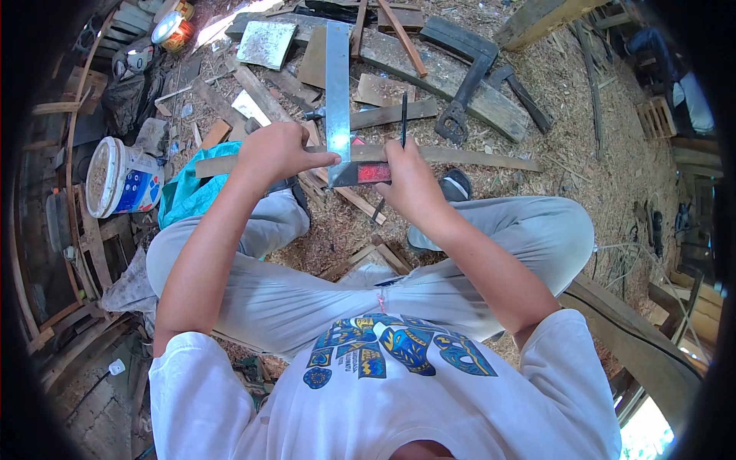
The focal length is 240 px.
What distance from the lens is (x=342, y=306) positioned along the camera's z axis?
40.0 cm

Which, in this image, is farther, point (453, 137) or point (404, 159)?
point (453, 137)

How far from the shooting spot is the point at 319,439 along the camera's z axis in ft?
0.43

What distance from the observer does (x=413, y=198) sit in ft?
1.03

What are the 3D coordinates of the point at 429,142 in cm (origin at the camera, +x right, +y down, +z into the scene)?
(18.1, -29.5, 67.4)

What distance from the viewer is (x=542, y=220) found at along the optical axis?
30.0 centimetres

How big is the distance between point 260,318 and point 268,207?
1.043 ft

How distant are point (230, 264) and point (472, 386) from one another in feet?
1.01

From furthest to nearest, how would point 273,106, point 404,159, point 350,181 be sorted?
point 273,106 > point 350,181 > point 404,159

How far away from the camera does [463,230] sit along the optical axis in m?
0.30

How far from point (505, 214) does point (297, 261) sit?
654mm

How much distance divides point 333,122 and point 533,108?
0.69 m

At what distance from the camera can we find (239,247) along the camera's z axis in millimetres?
406

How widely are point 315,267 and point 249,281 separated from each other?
17.47 inches

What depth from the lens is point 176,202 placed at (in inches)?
20.44

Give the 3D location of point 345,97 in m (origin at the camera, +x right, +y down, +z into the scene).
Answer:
(-0.043, -0.224, 0.329)

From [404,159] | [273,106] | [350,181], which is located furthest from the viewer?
[273,106]

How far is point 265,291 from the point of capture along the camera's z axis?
1.129 feet

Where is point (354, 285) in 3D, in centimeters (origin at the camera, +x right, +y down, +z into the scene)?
(-4.1, 11.9, 58.0)

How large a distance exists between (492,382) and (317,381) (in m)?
0.18

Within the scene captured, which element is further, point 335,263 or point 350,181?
point 335,263

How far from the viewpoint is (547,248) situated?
0.918ft

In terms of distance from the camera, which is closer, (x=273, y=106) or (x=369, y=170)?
(x=369, y=170)
